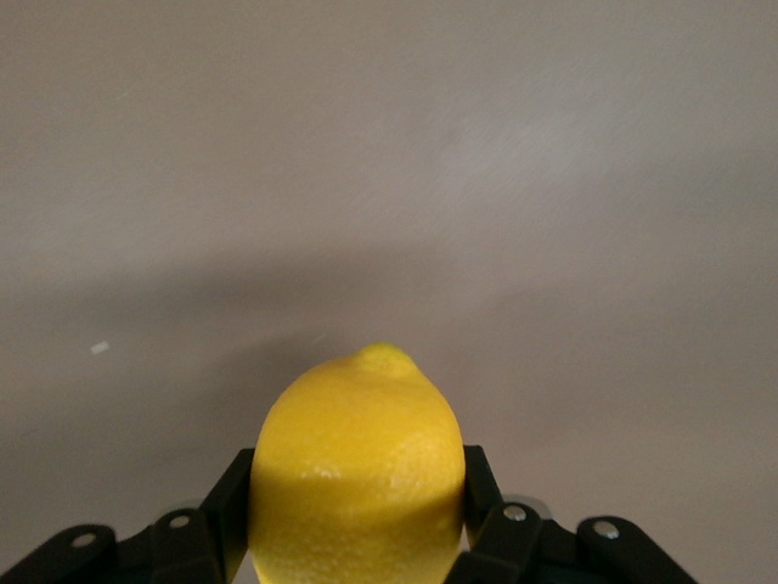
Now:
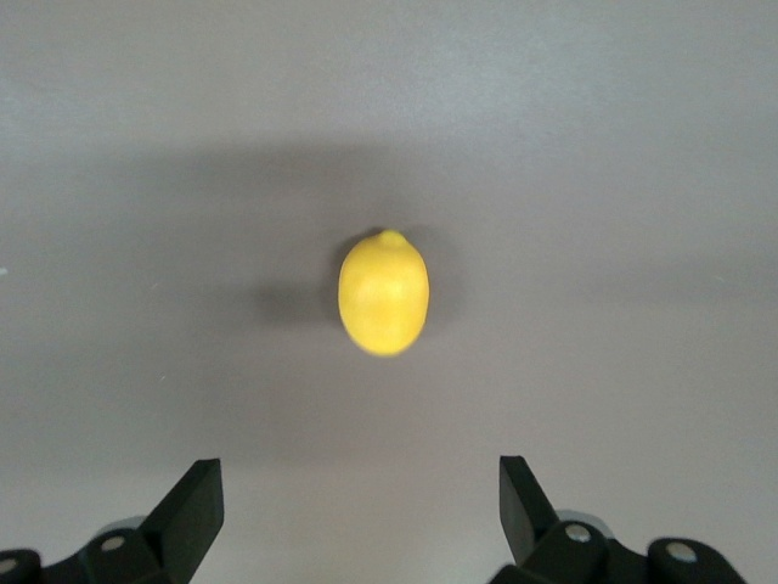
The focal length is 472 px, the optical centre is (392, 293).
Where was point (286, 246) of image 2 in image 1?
[505, 263]
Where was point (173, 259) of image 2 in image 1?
[339, 306]
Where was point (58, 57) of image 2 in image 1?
[180, 35]
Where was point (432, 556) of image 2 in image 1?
out of view
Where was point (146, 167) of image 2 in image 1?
[300, 173]
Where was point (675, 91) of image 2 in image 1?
out of view
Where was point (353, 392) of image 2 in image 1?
[610, 474]
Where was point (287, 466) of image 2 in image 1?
out of view
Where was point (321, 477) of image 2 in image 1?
out of view
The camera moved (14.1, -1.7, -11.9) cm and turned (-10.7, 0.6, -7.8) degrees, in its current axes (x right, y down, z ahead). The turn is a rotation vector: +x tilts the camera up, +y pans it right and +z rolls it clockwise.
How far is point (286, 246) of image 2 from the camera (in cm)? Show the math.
Match in image 1: (505, 263)
Lens distortion: small
Corrected for the turn = (505, 263) rotated by (10.7, -0.6, 7.8) degrees = (512, 189)
Disparity in x = 512 − 286 = 226 px
Pixels from centre = 512 − 392 = 120 px
Depth = (focal length × move right − pixels from centre × move ahead) ÷ disparity = (472 × 14.1 − 120 × (-11.9)) ÷ 226 = (6655.2 − (-1428)) ÷ 226 = 8083.2 ÷ 226 = 35.8 cm
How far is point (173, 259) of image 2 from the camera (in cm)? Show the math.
Match in image 1: (339, 306)
Lens distortion: small
Corrected for the turn = (339, 306) rotated by (10.7, -0.6, 7.8) degrees = (338, 210)
Disparity in x = 338 − 173 = 165 px
Pixels from centre = 338 − 392 = -54 px
Depth = (focal length × move right − pixels from centre × move ahead) ÷ disparity = (472 × 14.1 − (-54) × (-11.9)) ÷ 165 = (6655.2 − 642.6) ÷ 165 = 6012.6 ÷ 165 = 36.4 cm
